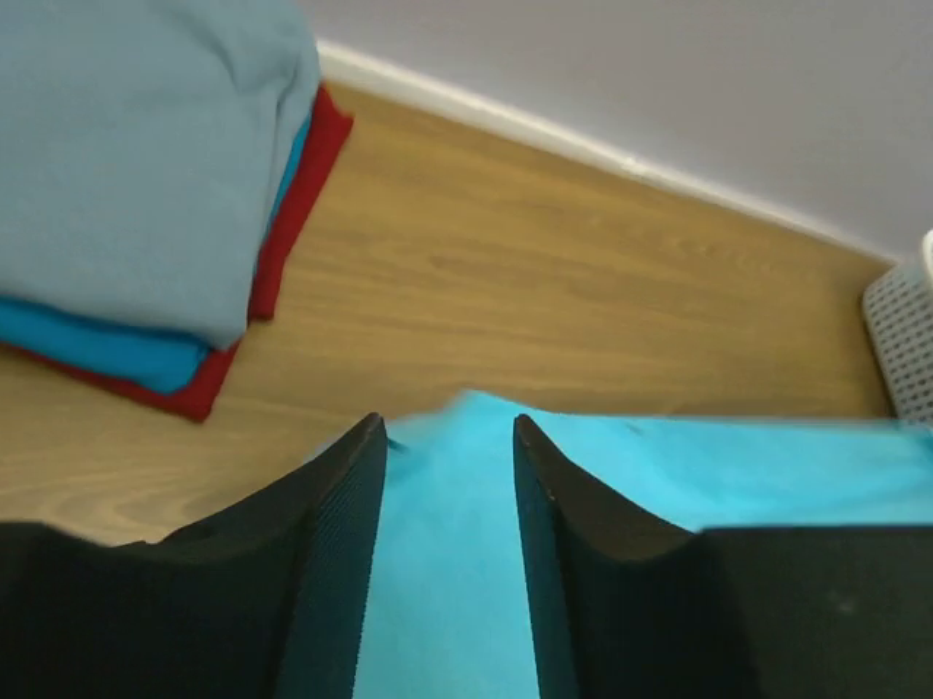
Should the end effector go left or right so it's aligned with the cloth at 143,105? Format: JSON
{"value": "left"}
How much approach distance remains between the fingertips and the cloth at 143,105 (meters)? Format: JSON
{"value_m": 0.195}
